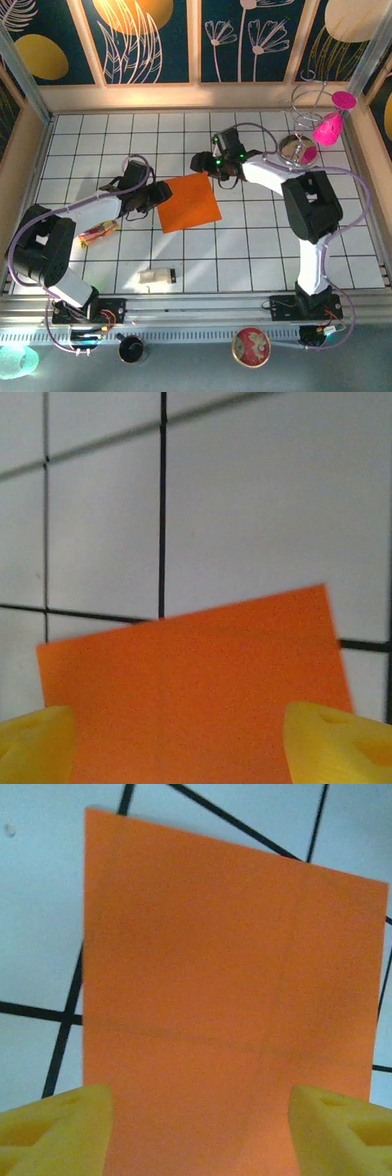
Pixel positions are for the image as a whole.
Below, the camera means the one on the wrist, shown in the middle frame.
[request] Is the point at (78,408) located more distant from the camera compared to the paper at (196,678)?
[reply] yes
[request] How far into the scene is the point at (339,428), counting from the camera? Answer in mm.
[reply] 128 mm
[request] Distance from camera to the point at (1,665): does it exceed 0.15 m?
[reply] yes
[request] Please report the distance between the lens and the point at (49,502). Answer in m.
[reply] 0.222 m
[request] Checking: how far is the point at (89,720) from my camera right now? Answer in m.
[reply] 0.203 m
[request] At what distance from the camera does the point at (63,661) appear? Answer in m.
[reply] 0.216 m
